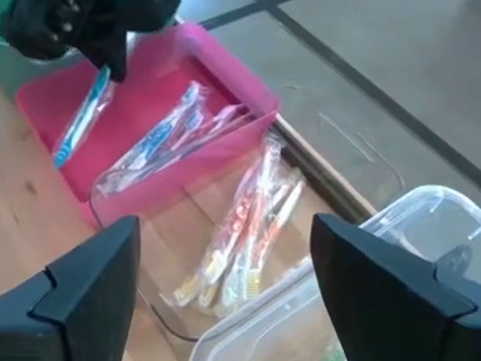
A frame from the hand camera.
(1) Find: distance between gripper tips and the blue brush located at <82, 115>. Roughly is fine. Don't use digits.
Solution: three hundred forty-four millimetres
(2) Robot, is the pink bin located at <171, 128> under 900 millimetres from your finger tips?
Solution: yes
